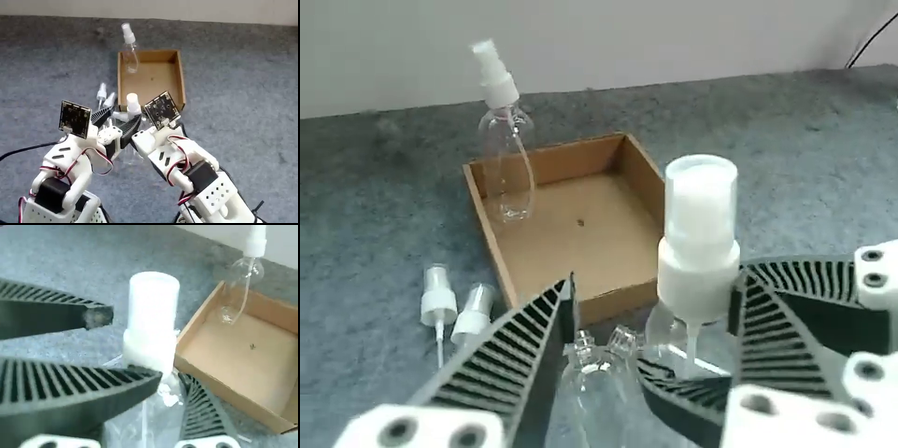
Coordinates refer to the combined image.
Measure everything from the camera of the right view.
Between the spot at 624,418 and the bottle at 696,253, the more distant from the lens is the spot at 624,418.
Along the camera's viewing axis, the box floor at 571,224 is 0.35 meters out.
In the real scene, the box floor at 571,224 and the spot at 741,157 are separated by 0.20 meters, point to point.
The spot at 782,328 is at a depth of 0.09 meters.
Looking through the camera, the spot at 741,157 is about 0.43 meters away.
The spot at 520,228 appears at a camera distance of 0.34 meters.
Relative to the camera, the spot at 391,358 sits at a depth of 0.27 meters.
